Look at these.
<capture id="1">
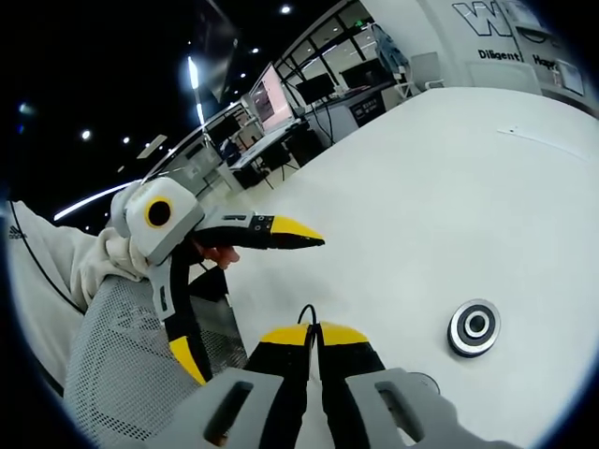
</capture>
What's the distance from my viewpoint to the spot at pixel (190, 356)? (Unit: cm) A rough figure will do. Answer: Roughly 10 cm.
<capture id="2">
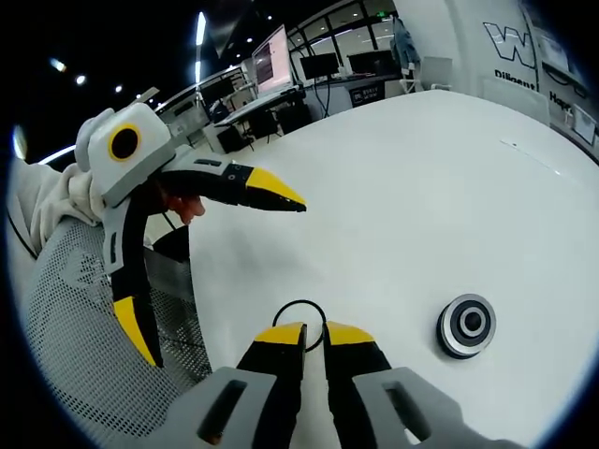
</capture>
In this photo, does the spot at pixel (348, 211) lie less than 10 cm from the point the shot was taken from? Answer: No
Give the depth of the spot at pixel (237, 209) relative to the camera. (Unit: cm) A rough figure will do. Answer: Roughly 29 cm from the viewpoint.
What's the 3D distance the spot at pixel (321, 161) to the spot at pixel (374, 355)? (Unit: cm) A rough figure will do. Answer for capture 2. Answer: About 30 cm.
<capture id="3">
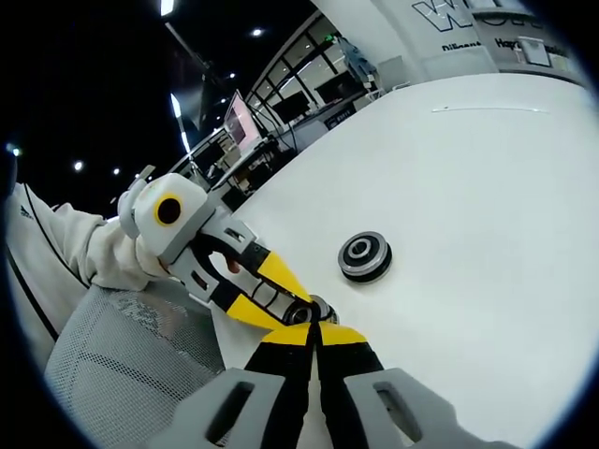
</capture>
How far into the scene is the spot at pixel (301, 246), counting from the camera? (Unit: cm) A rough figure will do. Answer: Close to 24 cm.
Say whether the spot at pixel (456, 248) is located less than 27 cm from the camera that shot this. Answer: Yes
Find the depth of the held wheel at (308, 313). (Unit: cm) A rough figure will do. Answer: 13 cm or so.
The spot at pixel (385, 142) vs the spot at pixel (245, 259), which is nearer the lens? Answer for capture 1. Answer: Should be the spot at pixel (245, 259).
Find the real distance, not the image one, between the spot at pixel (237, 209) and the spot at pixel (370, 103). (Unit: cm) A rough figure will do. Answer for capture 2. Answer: Somewhere around 57 cm.
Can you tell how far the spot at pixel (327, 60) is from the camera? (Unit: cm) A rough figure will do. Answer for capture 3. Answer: About 267 cm from the camera.
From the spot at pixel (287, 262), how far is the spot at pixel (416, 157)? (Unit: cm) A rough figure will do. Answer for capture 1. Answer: Roughly 28 cm.
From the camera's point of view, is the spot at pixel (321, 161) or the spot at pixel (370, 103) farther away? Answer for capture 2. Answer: Probably the spot at pixel (370, 103).
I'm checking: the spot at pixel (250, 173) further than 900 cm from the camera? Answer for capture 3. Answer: No
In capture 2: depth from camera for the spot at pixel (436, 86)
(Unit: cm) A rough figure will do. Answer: It's about 115 cm away.
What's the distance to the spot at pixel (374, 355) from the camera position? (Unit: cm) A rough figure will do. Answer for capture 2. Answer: Close to 7 cm.
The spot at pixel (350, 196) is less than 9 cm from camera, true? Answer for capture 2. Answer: No
